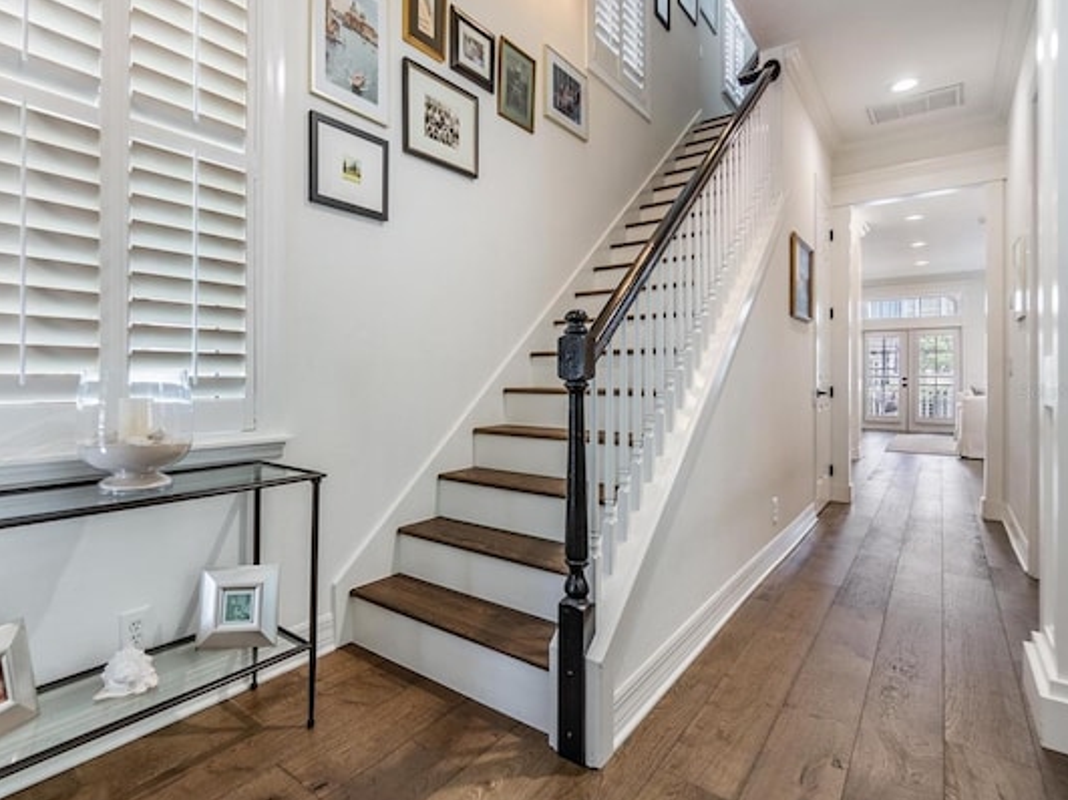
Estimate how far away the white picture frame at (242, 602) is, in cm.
176.4
